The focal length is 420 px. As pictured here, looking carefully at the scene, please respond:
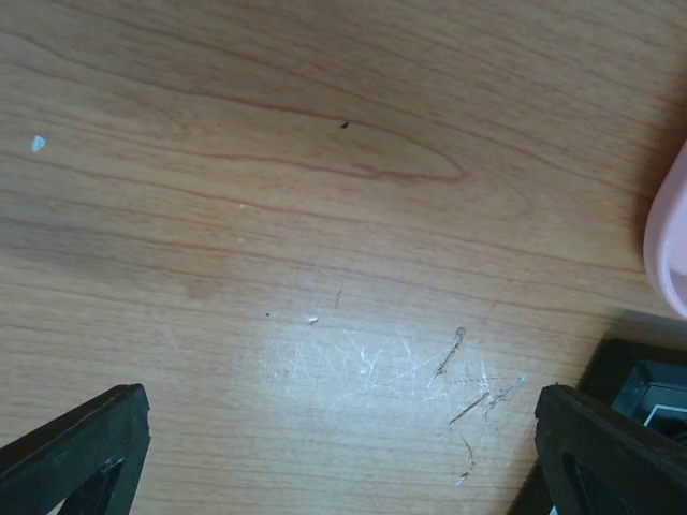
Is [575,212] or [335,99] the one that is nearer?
[335,99]

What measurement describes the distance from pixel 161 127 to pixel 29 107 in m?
0.030

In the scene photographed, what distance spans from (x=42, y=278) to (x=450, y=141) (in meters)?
0.116

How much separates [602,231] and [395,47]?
8.5 cm

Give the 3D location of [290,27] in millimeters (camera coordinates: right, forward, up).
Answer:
(-12, 98, 55)

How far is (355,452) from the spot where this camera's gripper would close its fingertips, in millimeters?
64

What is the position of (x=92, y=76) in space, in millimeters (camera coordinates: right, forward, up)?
(-57, 97, 43)

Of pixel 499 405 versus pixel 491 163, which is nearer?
pixel 491 163

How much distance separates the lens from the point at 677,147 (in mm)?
122

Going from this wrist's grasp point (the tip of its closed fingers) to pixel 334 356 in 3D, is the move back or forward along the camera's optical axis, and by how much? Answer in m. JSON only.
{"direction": "forward", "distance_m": 0.038}

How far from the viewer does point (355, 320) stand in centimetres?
13.0

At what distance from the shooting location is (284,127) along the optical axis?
0.106 meters

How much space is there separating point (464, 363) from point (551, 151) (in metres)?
0.071

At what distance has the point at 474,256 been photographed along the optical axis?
12.7cm

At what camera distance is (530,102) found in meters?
0.112

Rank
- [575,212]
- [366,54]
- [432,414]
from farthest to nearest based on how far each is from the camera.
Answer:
1. [432,414]
2. [575,212]
3. [366,54]

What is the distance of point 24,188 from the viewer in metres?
0.103

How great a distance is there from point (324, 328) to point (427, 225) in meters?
0.044

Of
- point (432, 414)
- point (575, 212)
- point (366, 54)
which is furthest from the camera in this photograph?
point (432, 414)

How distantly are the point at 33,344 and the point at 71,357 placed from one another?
0.034 feet

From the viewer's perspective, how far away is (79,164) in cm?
10.3

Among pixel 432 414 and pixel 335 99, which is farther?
pixel 432 414

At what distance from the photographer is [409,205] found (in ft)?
0.388

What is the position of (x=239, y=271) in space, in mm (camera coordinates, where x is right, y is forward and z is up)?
(-28, 119, -3)

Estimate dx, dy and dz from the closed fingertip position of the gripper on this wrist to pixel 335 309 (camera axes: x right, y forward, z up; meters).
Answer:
(-0.002, 0.032, 0.019)

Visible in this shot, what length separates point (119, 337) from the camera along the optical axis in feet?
0.398

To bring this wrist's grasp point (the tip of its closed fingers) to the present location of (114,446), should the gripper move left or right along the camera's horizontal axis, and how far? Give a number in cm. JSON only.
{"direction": "left", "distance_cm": 4.5}
